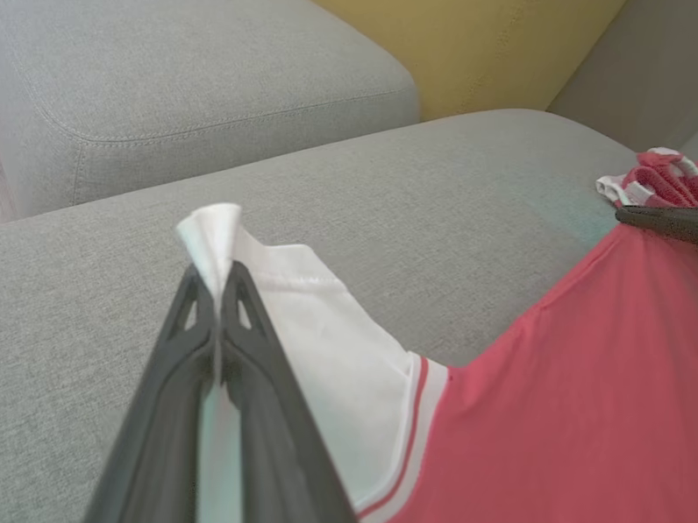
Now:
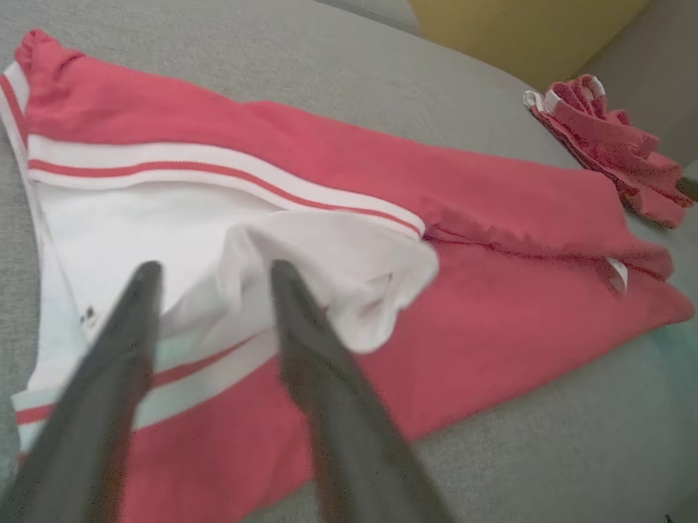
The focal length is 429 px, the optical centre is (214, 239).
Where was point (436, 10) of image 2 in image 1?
[421, 50]
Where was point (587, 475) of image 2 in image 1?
out of view
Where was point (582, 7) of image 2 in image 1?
[584, 4]
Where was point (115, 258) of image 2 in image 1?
out of view
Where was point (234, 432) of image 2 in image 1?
out of view
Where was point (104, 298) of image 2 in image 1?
out of view
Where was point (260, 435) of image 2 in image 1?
out of view
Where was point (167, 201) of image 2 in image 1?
out of view
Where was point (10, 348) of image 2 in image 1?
out of view
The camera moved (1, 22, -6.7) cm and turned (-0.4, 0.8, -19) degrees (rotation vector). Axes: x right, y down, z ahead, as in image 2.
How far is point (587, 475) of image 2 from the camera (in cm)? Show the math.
In image 1: out of view, so can't triangulate
Estimated depth ≈ 19.4 cm
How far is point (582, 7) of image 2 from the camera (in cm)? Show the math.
In image 1: (584, 4)
Lens distortion: too large to triangulate
Estimated depth ≈ 65.3 cm
